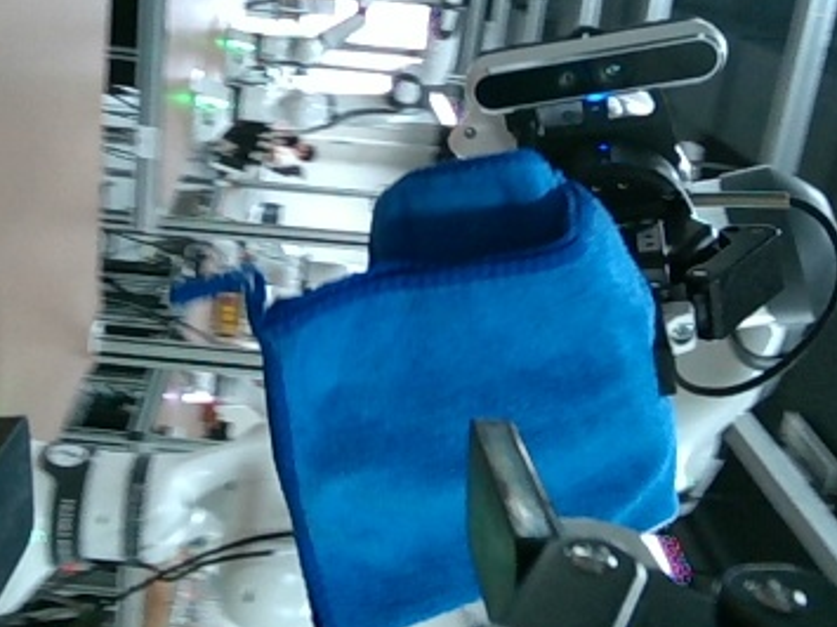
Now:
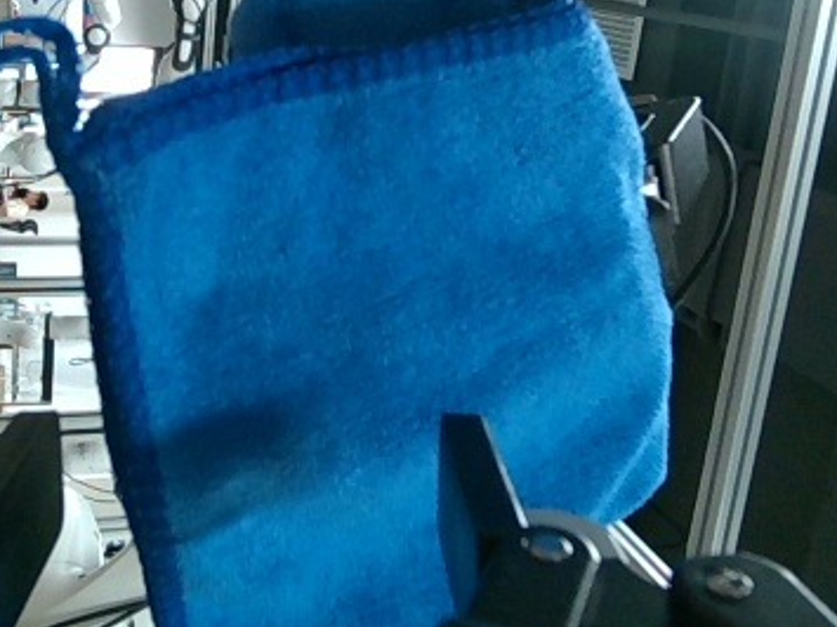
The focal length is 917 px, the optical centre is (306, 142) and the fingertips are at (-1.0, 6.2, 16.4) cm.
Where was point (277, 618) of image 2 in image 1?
[369, 559]
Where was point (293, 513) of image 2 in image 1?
[374, 507]
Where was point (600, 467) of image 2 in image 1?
[601, 507]
